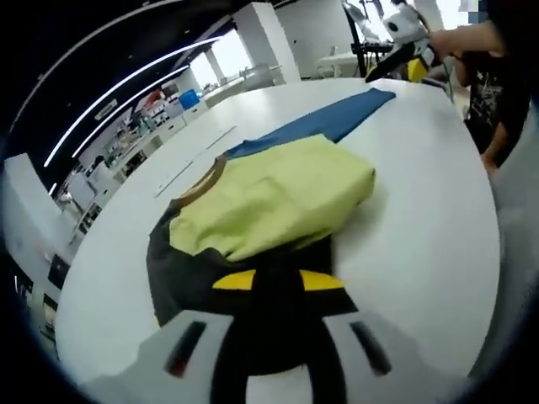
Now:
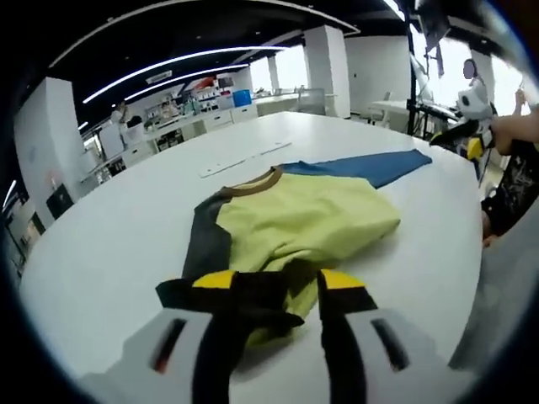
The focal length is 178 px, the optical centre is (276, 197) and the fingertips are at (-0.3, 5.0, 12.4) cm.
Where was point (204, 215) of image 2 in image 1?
[158, 240]
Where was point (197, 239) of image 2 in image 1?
[155, 269]
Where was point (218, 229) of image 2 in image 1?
[170, 251]
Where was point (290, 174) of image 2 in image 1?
[234, 160]
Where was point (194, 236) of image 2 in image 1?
[151, 267]
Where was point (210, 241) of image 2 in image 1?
[168, 266]
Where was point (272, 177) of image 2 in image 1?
[216, 170]
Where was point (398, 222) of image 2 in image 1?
[373, 174]
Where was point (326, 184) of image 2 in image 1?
[275, 157]
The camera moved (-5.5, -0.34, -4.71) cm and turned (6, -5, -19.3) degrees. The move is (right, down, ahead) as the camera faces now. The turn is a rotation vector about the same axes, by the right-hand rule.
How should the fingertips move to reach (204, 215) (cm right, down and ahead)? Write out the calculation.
Same point in image 1: (158, 240)
Lens distortion: too large to triangulate
Depth ≈ 28.4 cm
Right of the camera ≈ -12.2 cm
Down from the camera ≈ 3.0 cm
From the fingertips = (right, down, depth) - fingertips = (-12.2, 3.0, 28.4) - (-0.3, 5.0, 12.4) = (-11.9, -2.0, 16.0) cm
Would the fingertips close on that exact spot? no
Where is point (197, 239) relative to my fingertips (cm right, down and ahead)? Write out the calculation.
Same point in image 1: (155, 269)
Lens distortion: too large to triangulate
Depth ≈ 23.0 cm
Right of the camera ≈ -11.2 cm
Down from the camera ≈ 5.9 cm
From the fingertips = (right, down, depth) - fingertips = (-11.2, 5.9, 23.0) - (-0.3, 5.0, 12.4) = (-10.9, 0.9, 10.6) cm
Would the fingertips close on that exact spot? no
